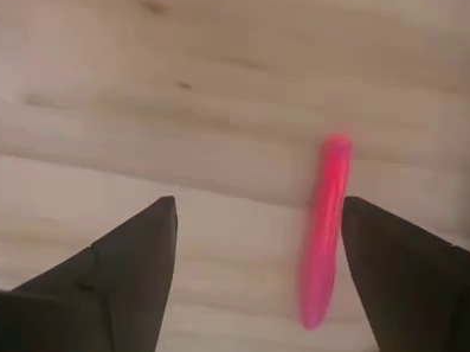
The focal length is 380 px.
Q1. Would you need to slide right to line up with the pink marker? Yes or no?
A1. yes

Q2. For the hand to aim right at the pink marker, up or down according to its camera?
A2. down

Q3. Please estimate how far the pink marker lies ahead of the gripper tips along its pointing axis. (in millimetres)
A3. 44

